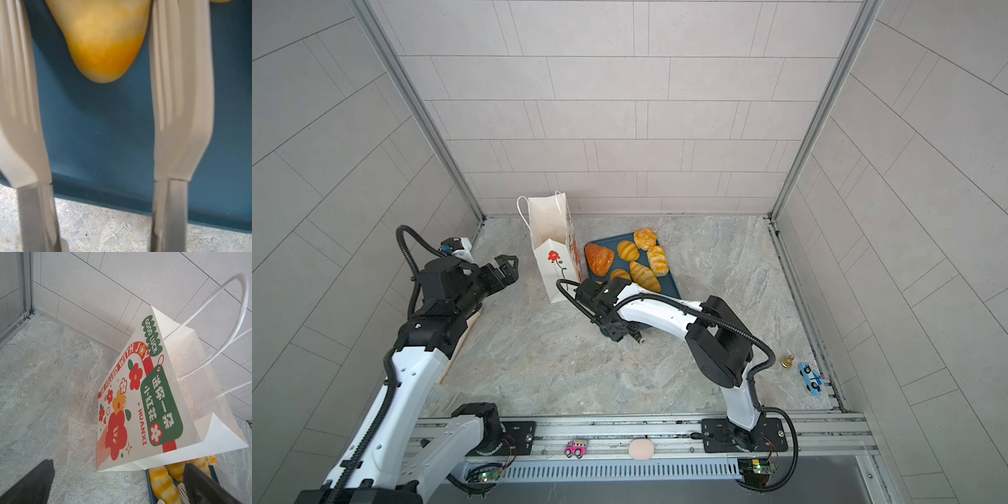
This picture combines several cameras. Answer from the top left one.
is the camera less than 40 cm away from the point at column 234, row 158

yep

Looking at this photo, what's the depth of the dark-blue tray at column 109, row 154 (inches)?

Looks like 5.6 in.

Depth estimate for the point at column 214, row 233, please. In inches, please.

It's roughly 7.9 in from the lens.

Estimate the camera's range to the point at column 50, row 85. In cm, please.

Around 12.1 cm.

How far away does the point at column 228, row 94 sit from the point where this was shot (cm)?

It's about 16.3 cm away.

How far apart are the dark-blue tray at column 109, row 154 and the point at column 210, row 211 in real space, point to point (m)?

Roughly 0.110 m in a straight line.

